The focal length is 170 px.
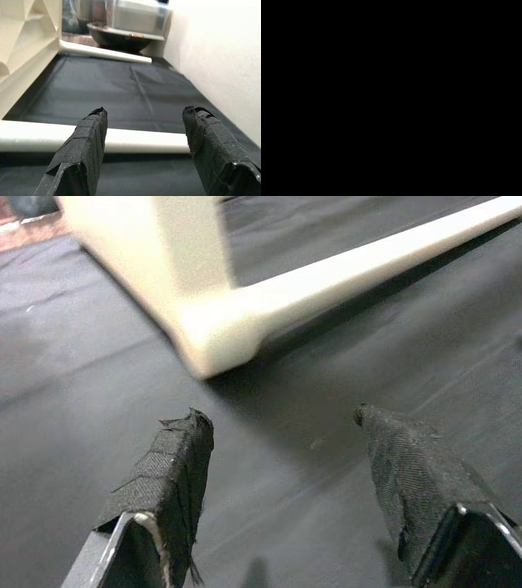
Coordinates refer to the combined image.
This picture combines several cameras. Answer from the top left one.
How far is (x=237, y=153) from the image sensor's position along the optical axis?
6.2 centimetres

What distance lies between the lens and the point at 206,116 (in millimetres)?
83

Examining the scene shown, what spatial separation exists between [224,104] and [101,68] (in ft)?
1.357

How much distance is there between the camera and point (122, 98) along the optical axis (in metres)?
0.426

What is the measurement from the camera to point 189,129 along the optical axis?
94mm

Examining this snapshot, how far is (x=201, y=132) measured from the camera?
7.8 cm

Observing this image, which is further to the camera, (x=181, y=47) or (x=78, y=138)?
(x=181, y=47)

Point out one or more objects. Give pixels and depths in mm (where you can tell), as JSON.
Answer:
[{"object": "white tube leg", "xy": [134, 141]}, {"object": "dark bowl", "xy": [119, 39], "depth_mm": 843}]

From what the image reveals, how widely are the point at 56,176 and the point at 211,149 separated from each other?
62 millimetres

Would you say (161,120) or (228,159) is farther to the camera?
(161,120)

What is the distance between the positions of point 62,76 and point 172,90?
0.338 metres

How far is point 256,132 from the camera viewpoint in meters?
0.374

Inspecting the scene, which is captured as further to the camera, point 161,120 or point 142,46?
point 142,46

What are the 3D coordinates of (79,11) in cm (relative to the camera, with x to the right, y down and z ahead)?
(-33.0, -53.7, 105.0)

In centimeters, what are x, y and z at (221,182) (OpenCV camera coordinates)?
(3.5, 3.4, 6.3)

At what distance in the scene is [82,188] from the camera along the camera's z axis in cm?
6.3

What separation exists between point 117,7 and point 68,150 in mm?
818

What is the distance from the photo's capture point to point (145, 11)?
2.612ft
